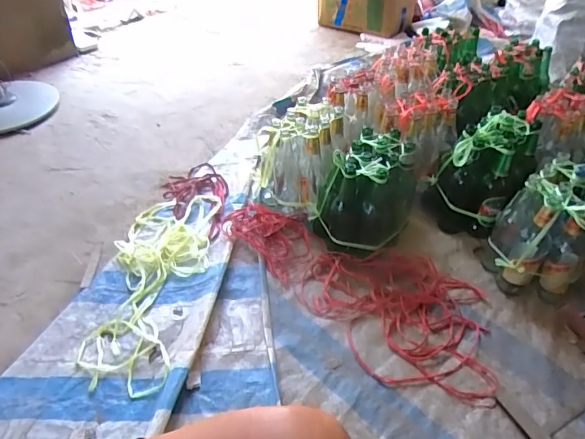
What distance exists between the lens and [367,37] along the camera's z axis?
274.8cm

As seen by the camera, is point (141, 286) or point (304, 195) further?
point (304, 195)

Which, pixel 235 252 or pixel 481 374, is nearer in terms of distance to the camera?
pixel 481 374

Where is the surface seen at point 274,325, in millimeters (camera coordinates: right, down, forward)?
(-42, 247, 1057)

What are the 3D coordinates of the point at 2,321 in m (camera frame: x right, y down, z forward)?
(-0.709, 0.248, 1.075)

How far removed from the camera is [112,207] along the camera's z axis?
4.673 ft

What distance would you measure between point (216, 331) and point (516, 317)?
0.700m

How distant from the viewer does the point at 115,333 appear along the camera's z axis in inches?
40.14

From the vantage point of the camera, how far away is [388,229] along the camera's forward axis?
1143 millimetres

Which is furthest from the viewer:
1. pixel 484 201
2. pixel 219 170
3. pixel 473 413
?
pixel 219 170

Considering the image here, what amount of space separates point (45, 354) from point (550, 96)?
1.561m

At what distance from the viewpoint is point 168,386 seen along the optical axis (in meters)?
0.914

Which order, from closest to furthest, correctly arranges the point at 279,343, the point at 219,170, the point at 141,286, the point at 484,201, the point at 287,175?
the point at 279,343
the point at 141,286
the point at 484,201
the point at 287,175
the point at 219,170

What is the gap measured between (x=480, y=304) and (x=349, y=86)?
2.609ft

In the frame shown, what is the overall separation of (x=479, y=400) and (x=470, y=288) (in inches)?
11.90

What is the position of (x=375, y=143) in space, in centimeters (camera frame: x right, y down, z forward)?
(21.4, -19.6, 118.0)

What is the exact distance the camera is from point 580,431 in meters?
0.900

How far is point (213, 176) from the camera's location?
1503mm

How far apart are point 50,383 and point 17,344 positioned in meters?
0.171

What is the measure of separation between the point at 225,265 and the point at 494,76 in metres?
1.136

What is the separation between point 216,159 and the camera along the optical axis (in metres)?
1.636

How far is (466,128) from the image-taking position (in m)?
1.216

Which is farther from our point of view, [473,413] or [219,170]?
[219,170]
